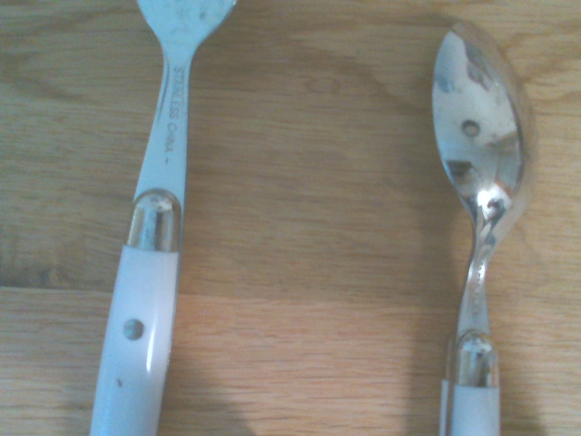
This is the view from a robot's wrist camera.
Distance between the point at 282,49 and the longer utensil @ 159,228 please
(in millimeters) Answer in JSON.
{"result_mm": 58}

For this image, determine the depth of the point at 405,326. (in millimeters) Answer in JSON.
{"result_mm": 143}

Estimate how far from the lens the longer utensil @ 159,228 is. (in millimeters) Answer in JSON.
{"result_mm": 127}

